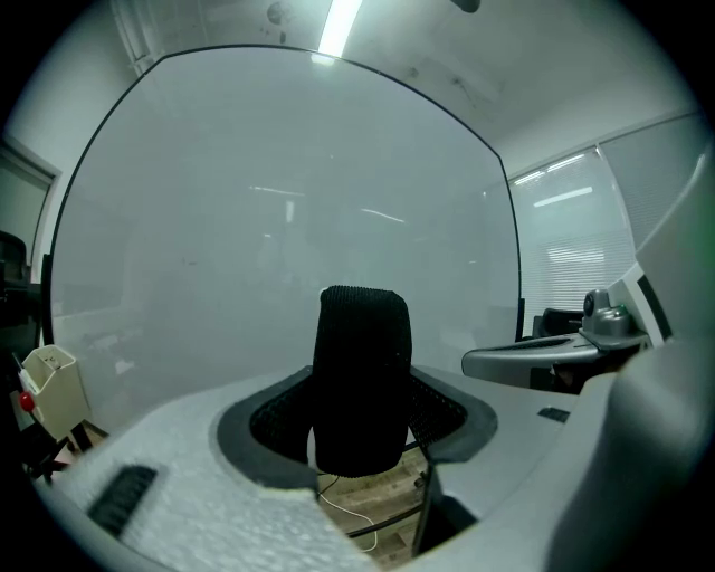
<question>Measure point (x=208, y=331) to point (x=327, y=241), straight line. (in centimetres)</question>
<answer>Straight line: 17.7 centimetres.</answer>
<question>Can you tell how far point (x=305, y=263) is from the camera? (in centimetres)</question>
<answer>Estimated at 19.4 centimetres.</answer>
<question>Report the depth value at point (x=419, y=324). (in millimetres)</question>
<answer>It's 257 millimetres away.</answer>
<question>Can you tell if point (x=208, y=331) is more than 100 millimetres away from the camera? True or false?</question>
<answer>true</answer>
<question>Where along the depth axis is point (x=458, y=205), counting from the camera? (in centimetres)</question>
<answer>Roughly 31.0 centimetres from the viewpoint.</answer>
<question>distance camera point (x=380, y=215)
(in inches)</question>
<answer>Roughly 9.2 inches.</answer>
